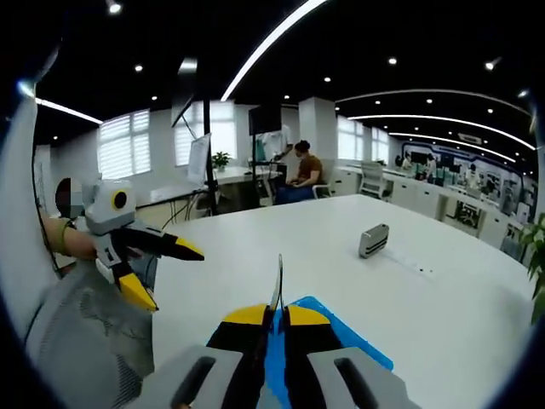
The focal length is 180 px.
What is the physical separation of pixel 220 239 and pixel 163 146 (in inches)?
157.39

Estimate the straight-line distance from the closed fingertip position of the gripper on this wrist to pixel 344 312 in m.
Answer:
0.209

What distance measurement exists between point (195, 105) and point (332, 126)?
3180 millimetres

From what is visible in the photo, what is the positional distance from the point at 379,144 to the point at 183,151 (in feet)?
19.832

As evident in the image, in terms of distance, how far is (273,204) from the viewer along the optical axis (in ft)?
7.416

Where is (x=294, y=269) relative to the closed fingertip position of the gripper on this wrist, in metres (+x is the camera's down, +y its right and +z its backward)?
(0.056, 0.040, -0.268)

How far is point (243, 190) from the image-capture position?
2627mm

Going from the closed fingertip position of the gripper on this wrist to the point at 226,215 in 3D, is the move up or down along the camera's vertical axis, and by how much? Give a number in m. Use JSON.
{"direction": "up", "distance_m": 0.071}

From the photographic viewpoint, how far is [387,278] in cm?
33.3

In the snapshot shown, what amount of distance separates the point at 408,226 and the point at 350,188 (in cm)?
252.9

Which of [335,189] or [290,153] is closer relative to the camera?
[290,153]

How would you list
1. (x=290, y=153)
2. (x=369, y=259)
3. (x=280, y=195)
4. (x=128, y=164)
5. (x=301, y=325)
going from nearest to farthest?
(x=301, y=325)
(x=369, y=259)
(x=280, y=195)
(x=290, y=153)
(x=128, y=164)

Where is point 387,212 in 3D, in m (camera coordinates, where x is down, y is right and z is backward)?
(-0.023, 0.556, -0.760)

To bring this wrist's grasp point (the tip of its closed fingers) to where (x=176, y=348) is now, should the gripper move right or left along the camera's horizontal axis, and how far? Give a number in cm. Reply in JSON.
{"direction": "left", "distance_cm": 15.0}

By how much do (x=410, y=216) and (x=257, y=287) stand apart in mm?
818

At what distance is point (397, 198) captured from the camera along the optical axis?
83.58 inches

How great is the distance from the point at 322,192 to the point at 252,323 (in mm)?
2153

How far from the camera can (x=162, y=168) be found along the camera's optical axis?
3.420 metres

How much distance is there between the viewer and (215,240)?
0.527m

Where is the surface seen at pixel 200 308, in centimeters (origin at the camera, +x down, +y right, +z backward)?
(16.4, -13.3, -27.4)

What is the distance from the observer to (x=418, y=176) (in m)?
3.610

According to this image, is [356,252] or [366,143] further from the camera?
[366,143]

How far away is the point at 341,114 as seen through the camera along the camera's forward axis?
4.511 m

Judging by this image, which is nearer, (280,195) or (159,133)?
(280,195)

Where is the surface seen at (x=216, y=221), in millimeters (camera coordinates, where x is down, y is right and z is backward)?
(15, -226, -677)

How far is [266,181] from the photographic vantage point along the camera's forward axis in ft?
7.459

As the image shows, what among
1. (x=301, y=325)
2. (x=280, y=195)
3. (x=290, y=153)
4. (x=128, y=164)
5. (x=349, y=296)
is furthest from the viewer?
(x=128, y=164)
